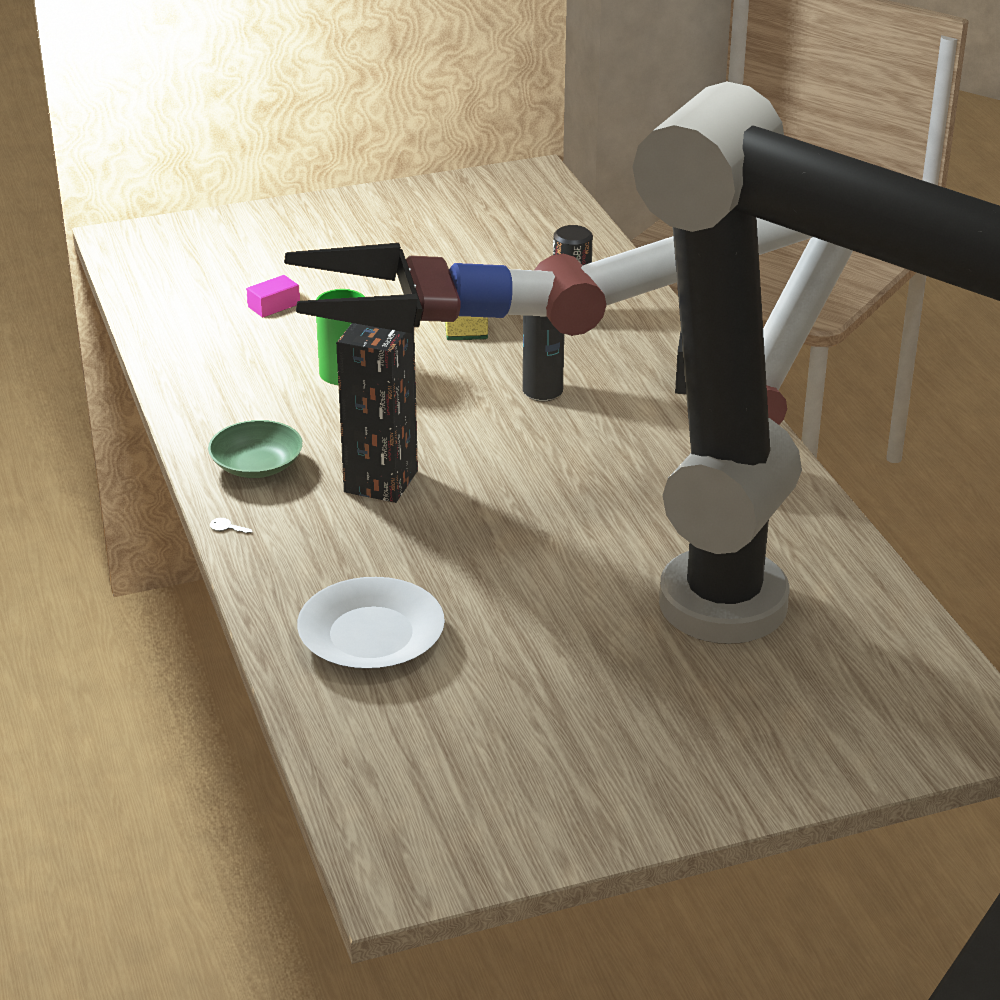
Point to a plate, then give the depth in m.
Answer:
(370, 622), 2.311 m

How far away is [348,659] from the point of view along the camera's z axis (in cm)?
224.6

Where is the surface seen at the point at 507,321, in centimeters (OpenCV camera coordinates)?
(1.0, -24.6, 286.7)

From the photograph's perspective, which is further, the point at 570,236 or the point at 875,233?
the point at 570,236

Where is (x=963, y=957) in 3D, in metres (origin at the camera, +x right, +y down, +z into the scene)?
(0.494, 0.488, 2.217)

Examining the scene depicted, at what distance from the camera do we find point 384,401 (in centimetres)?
242.9

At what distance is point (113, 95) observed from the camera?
300.0 cm

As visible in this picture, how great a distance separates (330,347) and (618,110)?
114.1cm

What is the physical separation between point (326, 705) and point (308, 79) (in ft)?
4.026

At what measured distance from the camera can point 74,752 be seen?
316.6 centimetres

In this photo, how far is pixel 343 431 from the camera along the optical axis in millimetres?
2474

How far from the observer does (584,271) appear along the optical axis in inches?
89.24

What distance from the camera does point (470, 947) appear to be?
2.842 meters

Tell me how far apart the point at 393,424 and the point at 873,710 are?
0.654 meters

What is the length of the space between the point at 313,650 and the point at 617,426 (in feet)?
1.943

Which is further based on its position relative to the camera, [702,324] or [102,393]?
[102,393]

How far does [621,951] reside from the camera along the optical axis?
2.837m

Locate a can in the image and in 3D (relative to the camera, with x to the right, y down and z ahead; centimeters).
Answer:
(542, 359), at (5.4, -17.9, 265.6)

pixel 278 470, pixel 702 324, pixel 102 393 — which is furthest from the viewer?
pixel 102 393
